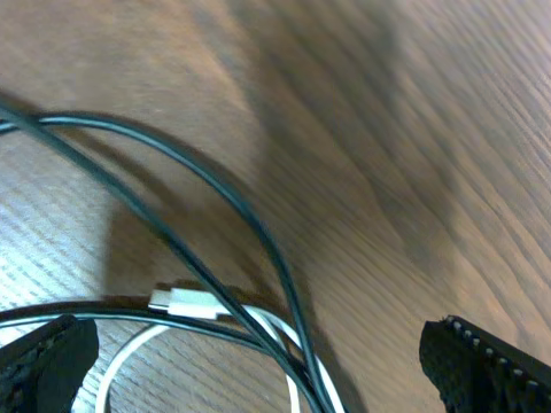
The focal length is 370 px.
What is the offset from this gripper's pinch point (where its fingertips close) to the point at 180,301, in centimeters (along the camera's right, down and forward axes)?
(-3.1, 0.2, 4.3)

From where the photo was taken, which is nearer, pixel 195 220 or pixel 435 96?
pixel 195 220

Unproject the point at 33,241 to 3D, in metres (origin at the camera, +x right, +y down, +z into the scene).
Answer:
(-0.083, 0.012, 0.124)

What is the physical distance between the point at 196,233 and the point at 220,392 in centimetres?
6.3

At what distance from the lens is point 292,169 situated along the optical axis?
0.151 meters

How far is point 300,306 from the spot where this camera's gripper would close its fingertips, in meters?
0.053

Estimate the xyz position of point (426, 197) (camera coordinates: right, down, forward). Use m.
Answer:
(0.068, -0.004, 0.171)

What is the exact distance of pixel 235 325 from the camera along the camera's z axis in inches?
5.72

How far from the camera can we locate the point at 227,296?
13.9cm

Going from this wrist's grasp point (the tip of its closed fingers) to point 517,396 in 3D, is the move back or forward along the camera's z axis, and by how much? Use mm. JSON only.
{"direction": "back", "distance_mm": 26}

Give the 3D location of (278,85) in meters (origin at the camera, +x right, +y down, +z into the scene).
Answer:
(0.001, -0.048, 0.149)

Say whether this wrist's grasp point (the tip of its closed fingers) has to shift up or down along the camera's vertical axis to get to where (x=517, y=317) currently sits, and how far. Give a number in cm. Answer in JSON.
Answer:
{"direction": "down", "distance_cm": 2.1}

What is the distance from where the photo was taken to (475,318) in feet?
0.590

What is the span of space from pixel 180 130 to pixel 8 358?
0.302 feet

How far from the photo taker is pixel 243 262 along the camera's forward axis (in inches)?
5.74

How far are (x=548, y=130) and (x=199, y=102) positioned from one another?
0.574 ft

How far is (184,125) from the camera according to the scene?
138 mm

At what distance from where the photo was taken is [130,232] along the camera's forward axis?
0.133 meters

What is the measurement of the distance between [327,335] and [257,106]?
0.323ft

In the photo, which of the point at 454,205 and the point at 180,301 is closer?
the point at 180,301

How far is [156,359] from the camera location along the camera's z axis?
0.136m

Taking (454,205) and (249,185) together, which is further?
(454,205)

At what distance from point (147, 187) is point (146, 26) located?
0.059m

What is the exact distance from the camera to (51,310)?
126 millimetres

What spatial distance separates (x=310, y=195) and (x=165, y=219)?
2.29 inches
